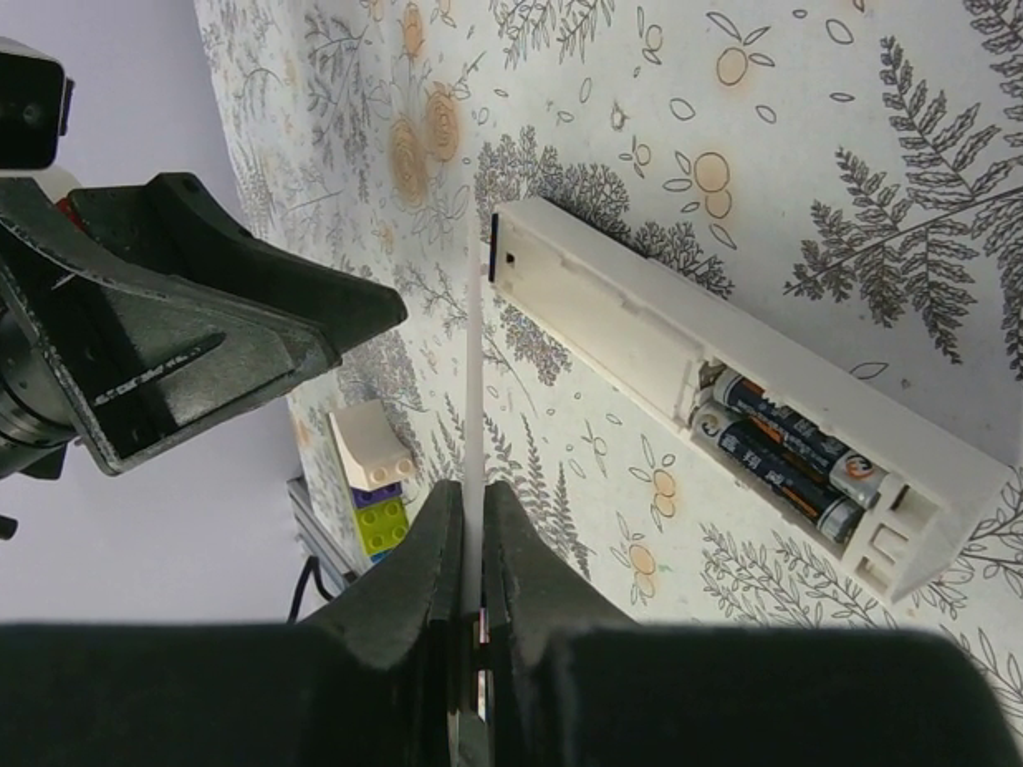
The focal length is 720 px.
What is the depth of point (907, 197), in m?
0.137
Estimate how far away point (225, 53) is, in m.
0.542
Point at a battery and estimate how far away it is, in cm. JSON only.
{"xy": [850, 471], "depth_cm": 14.1}
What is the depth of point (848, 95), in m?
0.141
